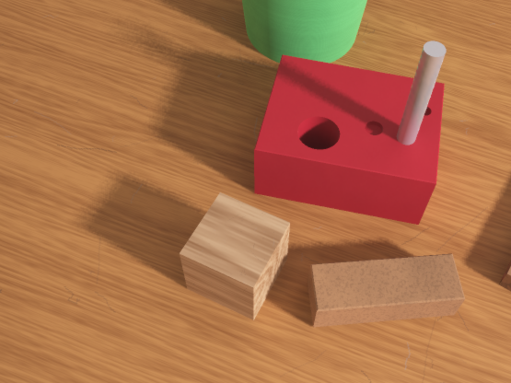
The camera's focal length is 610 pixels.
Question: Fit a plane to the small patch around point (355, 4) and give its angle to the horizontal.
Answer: about 85 degrees

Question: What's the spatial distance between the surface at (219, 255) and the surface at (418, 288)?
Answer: about 10.3 centimetres

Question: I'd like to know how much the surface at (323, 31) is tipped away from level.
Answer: about 85 degrees

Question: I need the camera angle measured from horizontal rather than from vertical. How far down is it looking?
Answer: about 56 degrees

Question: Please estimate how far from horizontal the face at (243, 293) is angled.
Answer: about 90 degrees

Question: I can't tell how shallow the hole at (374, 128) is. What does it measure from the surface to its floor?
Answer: about 0.3 centimetres

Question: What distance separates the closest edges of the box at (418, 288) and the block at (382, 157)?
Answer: about 3.2 centimetres

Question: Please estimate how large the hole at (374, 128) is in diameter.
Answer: about 1.0 centimetres

